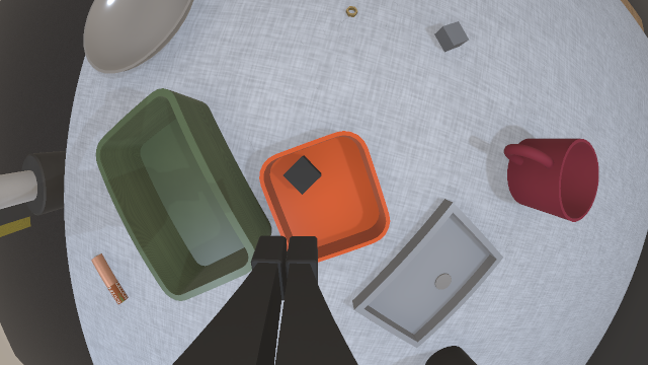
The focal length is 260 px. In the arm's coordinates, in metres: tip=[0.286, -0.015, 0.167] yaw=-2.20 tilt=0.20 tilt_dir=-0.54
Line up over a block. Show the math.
Block: at (303, 174)
Spot straight below the gripper: (307, 192)
Error right in the image ≈ -0.002 m
Error up in the image ≈ 0.017 m
Image right, in the arm's axes = (cos(yaw), sin(yaw)) = (cos(-2.20), sin(-2.20)) = (-0.589, -0.808)
Image up, in the arm's axes = (-sin(yaw), cos(yaw)) = (0.808, -0.589)
Move = error right × image right + error up × image up = -0.002 × (-0.589, -0.808) + 0.017 × (0.808, -0.589) = (0.015, -0.008) m
Goal = tip + move = (0.286, -0.015) + (0.015, -0.008) = (0.301, -0.023) m
Length of the move = √(0.015² + (-0.008)²) = 0.017 m
Already lined up (within 0.02 m)? 0.017 < 0.02, so yes
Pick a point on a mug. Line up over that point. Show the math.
Mug: at (546, 179)
Spot straight below the gripper: (307, 192)
Error right in the image ≈ 0.210 m
Error up in the image ≈ 0.018 m
Image right, in the arm's axes = (cos(yaw), sin(yaw)) = (cos(-2.20), sin(-2.20)) = (-0.589, -0.808)
Image up, in the arm's axes = (-sin(yaw), cos(yaw)) = (0.808, -0.589)
Move = error right × image right + error up × image up = 0.210 × (-0.589, -0.808) + 0.018 × (0.808, -0.589) = (-0.109, -0.180) m
Goal = tip + move = (0.286, -0.015) + (-0.109, -0.180) = (0.177, -0.195) m
Length of the move = √((-0.109)² + (-0.180)²) = 0.210 m
Already lined up (within 0.02 m)? 0.210 ≥ 0.02, so no
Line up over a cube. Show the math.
Cube: at (451, 37)
Spot straight below the gripper: (307, 192)
Error right in the image ≈ 0.130 m
Error up in the image ≈ 0.144 m
Image right, in the arm's axes = (cos(yaw), sin(yaw)) = (cos(-2.20), sin(-2.20)) = (-0.589, -0.808)
Image up, in the arm's axes = (-sin(yaw), cos(yaw)) = (0.808, -0.589)
Move = error right × image right + error up × image up = 0.130 × (-0.589, -0.808) + 0.144 × (0.808, -0.589) = (0.040, -0.190) m
Goal = tip + move = (0.286, -0.015) + (0.040, -0.190) = (0.326, -0.205) m
Length of the move = √(0.040² + (-0.190)²) = 0.194 m
Already lined up (within 0.02 m)? 0.194 ≥ 0.02, so no
